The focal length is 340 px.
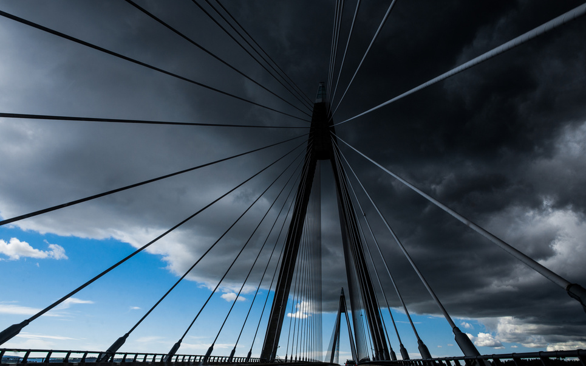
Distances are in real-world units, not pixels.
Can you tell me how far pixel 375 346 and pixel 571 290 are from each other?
2898 cm

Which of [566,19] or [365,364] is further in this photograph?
[365,364]

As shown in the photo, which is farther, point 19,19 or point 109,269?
point 109,269

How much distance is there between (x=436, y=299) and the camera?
373 inches

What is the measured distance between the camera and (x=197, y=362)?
60.7ft

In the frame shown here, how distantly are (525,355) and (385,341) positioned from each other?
80.0ft

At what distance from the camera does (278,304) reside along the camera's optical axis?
2226 centimetres

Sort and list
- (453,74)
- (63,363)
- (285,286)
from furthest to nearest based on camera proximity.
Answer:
(285,286) → (63,363) → (453,74)

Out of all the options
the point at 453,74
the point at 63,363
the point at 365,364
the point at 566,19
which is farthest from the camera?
the point at 365,364

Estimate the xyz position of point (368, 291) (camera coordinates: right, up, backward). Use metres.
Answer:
(5.79, -8.25, -25.93)

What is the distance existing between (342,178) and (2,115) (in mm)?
21084

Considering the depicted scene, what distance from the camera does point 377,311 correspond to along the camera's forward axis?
26378 mm

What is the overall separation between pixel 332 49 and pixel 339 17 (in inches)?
190

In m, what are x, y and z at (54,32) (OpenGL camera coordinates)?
(-4.46, 2.82, -6.31)

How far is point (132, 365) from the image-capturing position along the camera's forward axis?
47.3 feet

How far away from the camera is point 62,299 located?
672 cm

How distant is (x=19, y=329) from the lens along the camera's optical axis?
5664 mm

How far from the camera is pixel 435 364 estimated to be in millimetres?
13038

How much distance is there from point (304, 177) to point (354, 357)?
36846 mm

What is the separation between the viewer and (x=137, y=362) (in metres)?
15.3

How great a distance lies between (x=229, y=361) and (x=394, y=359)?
11859 mm

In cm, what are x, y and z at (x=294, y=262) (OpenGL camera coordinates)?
(9, -570, -2425)

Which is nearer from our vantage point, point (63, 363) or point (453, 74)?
point (453, 74)
